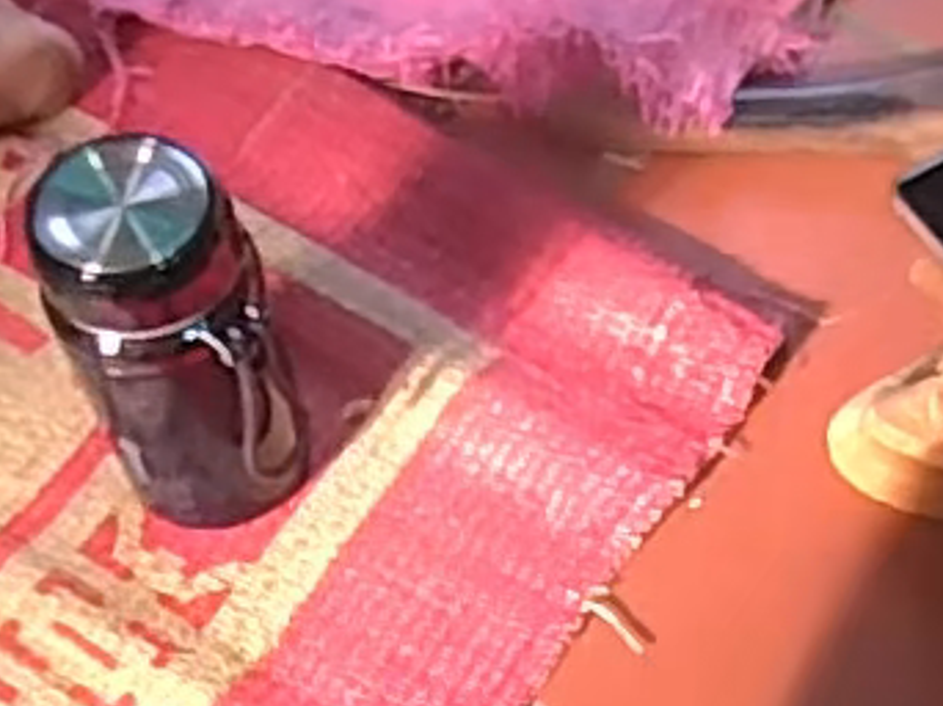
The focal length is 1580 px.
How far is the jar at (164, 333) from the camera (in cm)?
76.3
